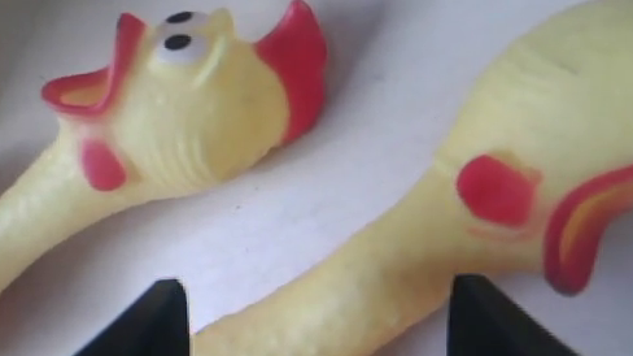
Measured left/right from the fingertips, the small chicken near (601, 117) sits 5.4 centimetres right.
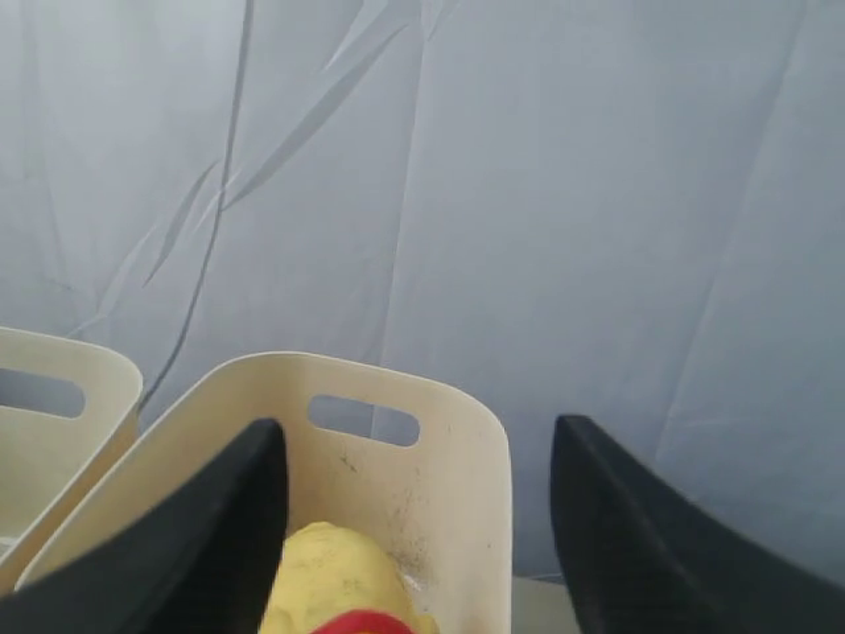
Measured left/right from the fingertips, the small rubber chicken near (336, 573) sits 2.8 centimetres left.
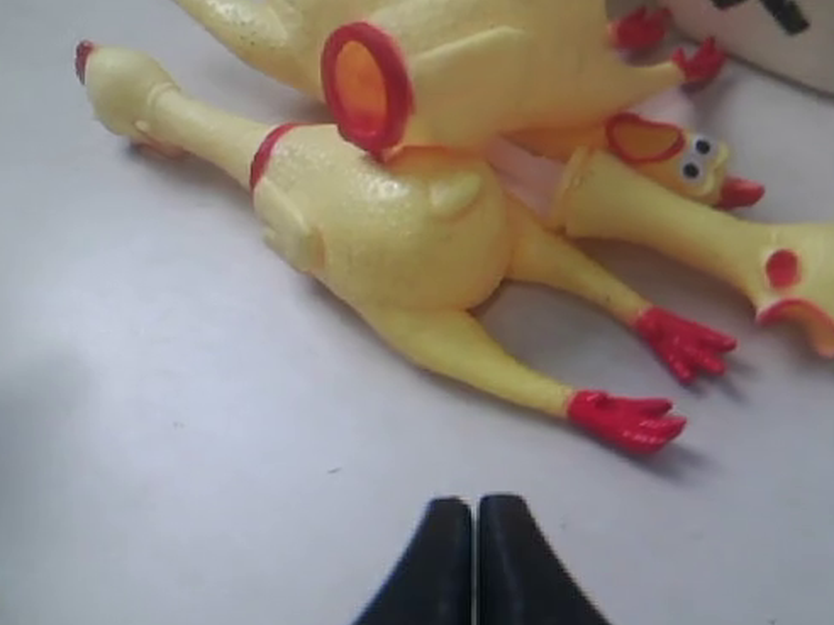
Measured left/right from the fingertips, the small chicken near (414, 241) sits 2.0 centimetres left.
